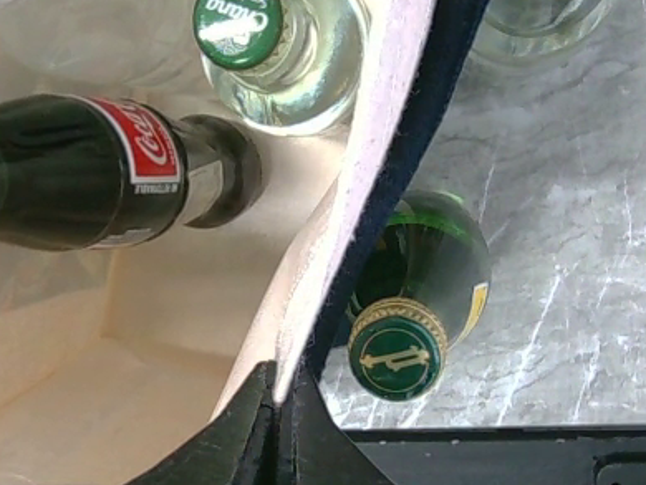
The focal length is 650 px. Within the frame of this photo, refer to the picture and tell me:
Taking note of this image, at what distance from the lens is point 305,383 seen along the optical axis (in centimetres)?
12.7

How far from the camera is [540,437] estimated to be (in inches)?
14.37

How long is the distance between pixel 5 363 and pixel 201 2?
20.8cm

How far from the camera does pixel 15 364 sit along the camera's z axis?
0.314 meters

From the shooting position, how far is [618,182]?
33.8 cm

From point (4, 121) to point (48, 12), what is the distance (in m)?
0.035

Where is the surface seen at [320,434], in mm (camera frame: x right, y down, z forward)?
(0, 29, 97)

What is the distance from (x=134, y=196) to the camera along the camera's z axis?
230 mm

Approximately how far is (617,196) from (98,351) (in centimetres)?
29.9

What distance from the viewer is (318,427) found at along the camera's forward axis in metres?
0.101

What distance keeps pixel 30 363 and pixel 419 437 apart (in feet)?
0.726

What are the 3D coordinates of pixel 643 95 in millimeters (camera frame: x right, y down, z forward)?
(158, -72, 330)

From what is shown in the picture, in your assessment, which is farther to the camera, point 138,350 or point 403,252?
point 138,350

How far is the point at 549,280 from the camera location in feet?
1.153

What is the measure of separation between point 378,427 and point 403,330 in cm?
22.1

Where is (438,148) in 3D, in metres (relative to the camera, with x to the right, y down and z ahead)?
(0.061, -0.049, 0.352)

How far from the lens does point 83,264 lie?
0.354m

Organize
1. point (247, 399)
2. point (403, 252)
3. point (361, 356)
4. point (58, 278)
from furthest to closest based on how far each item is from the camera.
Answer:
1. point (58, 278)
2. point (403, 252)
3. point (361, 356)
4. point (247, 399)

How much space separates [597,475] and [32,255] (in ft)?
1.056

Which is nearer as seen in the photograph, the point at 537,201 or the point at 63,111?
the point at 63,111

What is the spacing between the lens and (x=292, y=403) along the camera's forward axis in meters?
0.113

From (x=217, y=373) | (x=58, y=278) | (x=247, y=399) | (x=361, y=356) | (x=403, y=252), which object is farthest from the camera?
(x=217, y=373)
